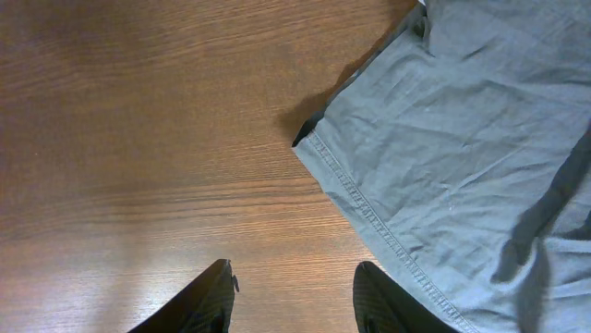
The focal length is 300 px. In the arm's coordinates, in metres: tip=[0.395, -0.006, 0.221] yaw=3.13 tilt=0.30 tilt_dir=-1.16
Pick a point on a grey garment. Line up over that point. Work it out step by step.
Grey garment: pixel (444, 151)
Going straight down, the gripper lands at: (319, 168)
Error right in the image ≈ 0.122 m
Error up in the image ≈ 0.017 m
Image right, in the arm's axes = (cos(yaw), sin(yaw)) = (cos(3.13), sin(3.13)) = (-1.000, 0.012)
Image up, in the arm's axes = (-sin(yaw), cos(yaw)) = (-0.012, -1.000)
Move = error right · image right + error up · image up = 0.122 · (-1.000, 0.012) + 0.017 · (-0.012, -1.000) = (-0.122, -0.016) m
Target = tip + move = (0.395, -0.006) + (-0.122, -0.016) = (0.273, -0.022) m
Length of the move = √((-0.122)² + (-0.016)²) = 0.123 m
Lined up to begin with (within 0.02 m)? 0.123 ≥ 0.02, so no
